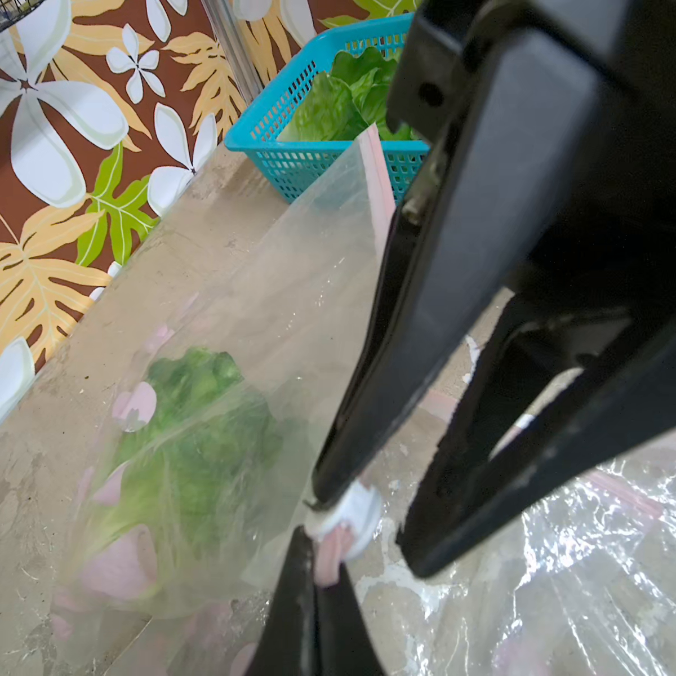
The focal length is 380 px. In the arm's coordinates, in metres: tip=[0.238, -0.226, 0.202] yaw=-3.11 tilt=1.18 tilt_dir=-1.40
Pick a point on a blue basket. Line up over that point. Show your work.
Blue basket: pixel (290, 163)
Where the gripper would land: (417, 617)
Gap right in the picture ≈ -0.065 m
Gap up in the picture ≈ 0.393 m
Picture right, in the arm's axes = (cos(yaw), sin(yaw)) = (cos(-3.11), sin(-3.11)) = (-1.000, -0.032)
Picture up, in the arm's axes = (-sin(yaw), cos(yaw)) = (0.032, -1.000)
Move = gap right × picture right + gap up × picture up = -0.065 × (-1.000, -0.032) + 0.393 × (0.032, -1.000) = (0.078, -0.391) m
Target = tip + move = (0.238, -0.226) + (0.078, -0.391) = (0.316, -0.617) m
Length of the move = √(0.078² + (-0.391)²) = 0.399 m
Lined up before the move (within 0.02 m)? 0.399 ≥ 0.02, so no
